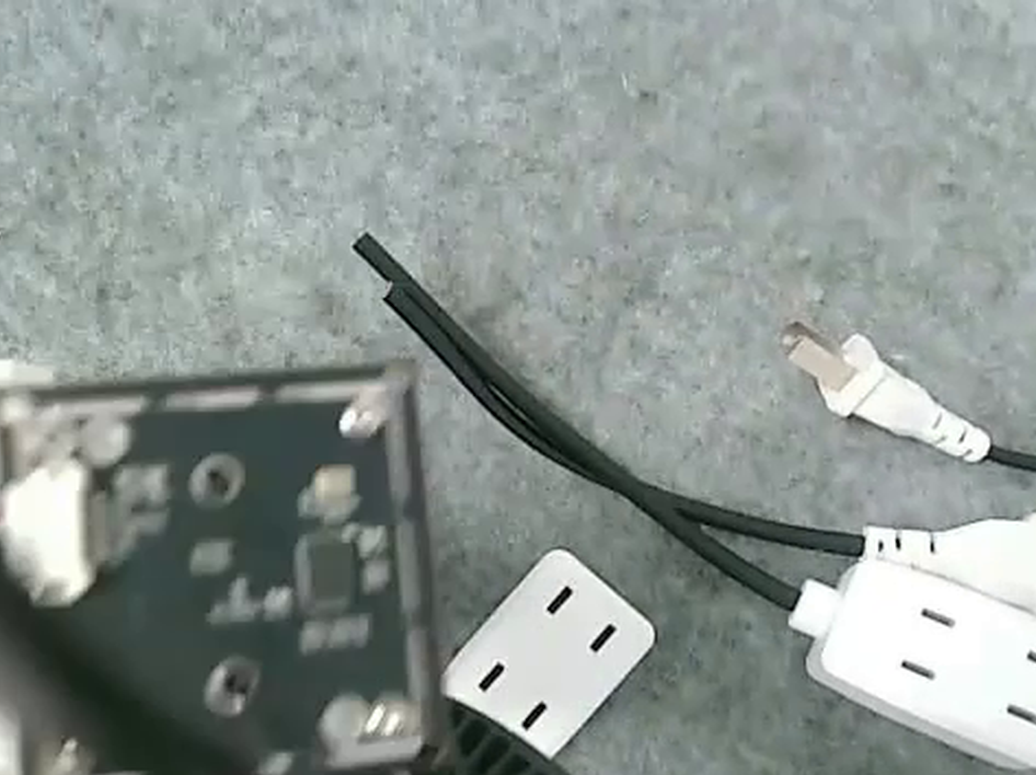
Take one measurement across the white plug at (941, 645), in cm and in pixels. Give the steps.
Actual size ≈ 3.1 cm
Edges: (909, 725), (966, 587)
Size in the image = sqrt((966 - 909)^2 + (725 - 587)^2) = 149 px
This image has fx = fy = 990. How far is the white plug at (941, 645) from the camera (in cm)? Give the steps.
Distance = focal length * actual size / size in the image = 990 * 3.1 / 149 = 20.6 cm
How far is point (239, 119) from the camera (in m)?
0.262
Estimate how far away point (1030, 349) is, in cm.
23.5
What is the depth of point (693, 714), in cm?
22.7
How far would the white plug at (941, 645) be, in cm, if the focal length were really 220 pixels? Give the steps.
Distance = focal length * actual size / size in the image = 220 * 3.1 / 149 = 4.6 cm
